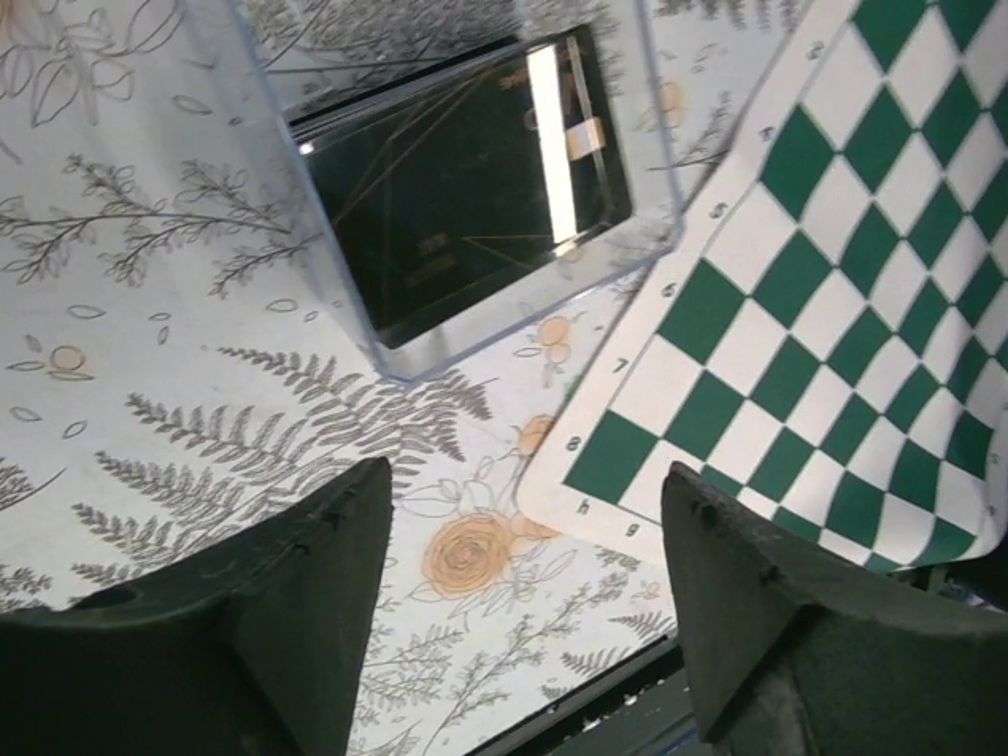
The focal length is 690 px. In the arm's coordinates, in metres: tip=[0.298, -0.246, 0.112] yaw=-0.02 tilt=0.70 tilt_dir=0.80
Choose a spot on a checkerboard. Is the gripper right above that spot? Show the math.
Checkerboard: at (821, 350)
Going straight down, the gripper lands at: (377, 347)
Error right in the image ≈ 0.227 m
Error up in the image ≈ -0.036 m
Image right, in the arm's axes = (cos(yaw), sin(yaw)) = (cos(-0.02), sin(-0.02)) = (1.000, -0.020)
Image up, in the arm's axes = (-sin(yaw), cos(yaw)) = (0.020, 1.000)
Move = error right × image right + error up × image up = 0.227 × (1.000, -0.020) + (-0.036) × (0.020, 1.000) = (0.226, -0.041) m
Target = tip + move = (0.298, -0.246) + (0.226, -0.041) = (0.524, -0.287) m
Distance to move = √(0.226² + (-0.041)²) = 0.230 m
Lined up (within 0.02 m)? 0.230 ≥ 0.02, so no
